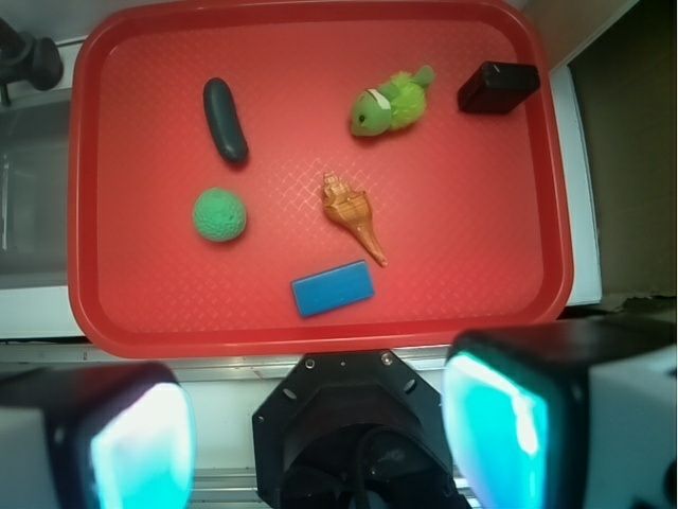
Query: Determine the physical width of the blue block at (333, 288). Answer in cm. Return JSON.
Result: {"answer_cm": 3.0}
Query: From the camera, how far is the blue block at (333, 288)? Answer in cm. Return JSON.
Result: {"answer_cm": 27.5}
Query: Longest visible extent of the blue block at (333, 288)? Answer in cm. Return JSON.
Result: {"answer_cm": 6.2}
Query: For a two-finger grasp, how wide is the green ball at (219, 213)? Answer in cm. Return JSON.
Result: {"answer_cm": 3.8}
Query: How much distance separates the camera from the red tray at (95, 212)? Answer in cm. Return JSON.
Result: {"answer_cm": 28.4}
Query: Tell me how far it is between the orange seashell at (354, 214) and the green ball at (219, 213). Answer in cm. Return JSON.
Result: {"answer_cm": 10.0}
